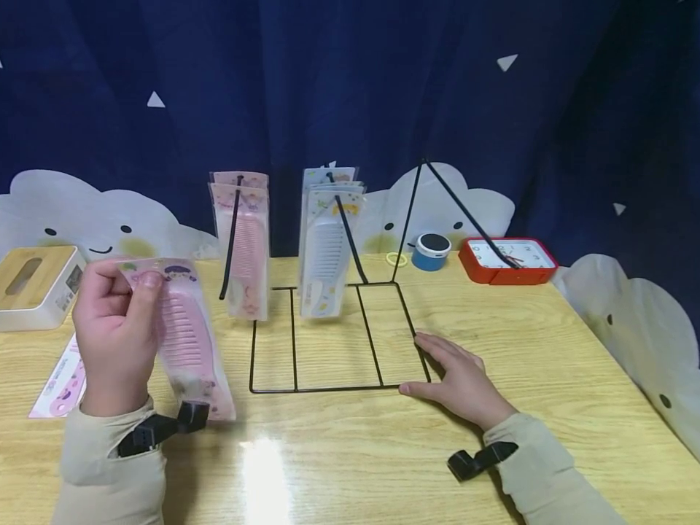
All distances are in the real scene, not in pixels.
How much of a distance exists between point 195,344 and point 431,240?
0.485 m

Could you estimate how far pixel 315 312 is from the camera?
53.7 cm

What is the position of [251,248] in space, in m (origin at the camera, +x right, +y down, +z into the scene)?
(-0.125, -0.020, 0.428)

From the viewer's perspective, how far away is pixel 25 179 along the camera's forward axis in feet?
1.560

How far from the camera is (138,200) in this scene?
536 millimetres

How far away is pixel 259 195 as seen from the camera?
37.8 cm

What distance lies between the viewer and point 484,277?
675 millimetres

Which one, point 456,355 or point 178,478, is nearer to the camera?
point 178,478

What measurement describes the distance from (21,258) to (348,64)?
63.5 cm

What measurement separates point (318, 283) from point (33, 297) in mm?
438

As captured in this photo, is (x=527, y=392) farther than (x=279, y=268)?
No

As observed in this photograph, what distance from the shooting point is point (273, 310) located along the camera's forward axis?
0.582 meters

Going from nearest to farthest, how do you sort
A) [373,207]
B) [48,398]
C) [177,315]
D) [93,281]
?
[93,281]
[177,315]
[48,398]
[373,207]

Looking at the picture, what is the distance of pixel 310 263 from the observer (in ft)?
1.459

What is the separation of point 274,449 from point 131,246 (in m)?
0.465

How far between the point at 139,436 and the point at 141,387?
0.143 feet

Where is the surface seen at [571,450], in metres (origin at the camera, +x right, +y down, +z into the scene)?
(0.267, 0.257, 0.471)

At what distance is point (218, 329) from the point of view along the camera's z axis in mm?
539

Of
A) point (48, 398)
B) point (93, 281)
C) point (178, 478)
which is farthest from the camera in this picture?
point (48, 398)

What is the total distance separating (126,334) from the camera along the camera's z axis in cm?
25.3

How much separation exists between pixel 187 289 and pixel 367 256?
18.23 inches

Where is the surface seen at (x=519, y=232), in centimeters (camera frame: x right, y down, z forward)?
(33.0, -6.5, 74.3)
